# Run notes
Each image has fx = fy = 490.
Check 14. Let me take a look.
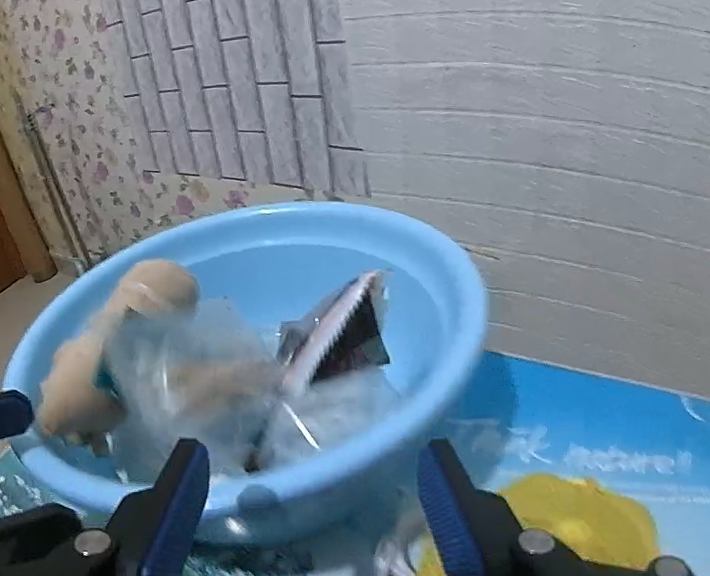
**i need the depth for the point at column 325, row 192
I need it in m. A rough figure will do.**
0.91 metres.

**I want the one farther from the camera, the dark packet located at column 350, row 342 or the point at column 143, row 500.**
The dark packet located at column 350, row 342.

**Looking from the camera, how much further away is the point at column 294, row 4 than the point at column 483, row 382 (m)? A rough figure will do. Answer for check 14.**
0.40 metres.

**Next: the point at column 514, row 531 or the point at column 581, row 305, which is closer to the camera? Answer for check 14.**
The point at column 514, row 531.

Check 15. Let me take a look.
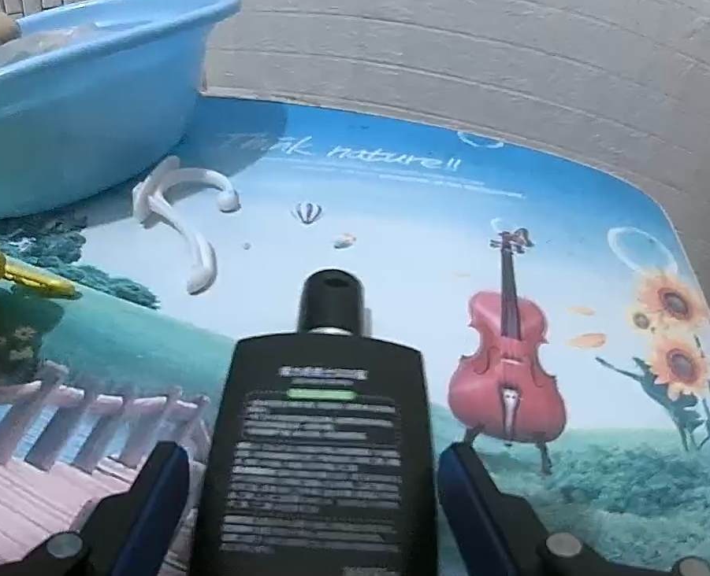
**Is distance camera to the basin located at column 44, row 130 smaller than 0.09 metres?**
No.

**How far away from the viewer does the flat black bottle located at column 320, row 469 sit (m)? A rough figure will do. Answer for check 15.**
0.11 metres.

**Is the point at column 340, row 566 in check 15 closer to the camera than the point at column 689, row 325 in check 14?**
Yes.

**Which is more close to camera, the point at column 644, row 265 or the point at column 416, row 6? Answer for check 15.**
The point at column 644, row 265.

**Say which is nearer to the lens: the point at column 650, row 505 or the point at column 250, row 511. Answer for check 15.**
The point at column 250, row 511.

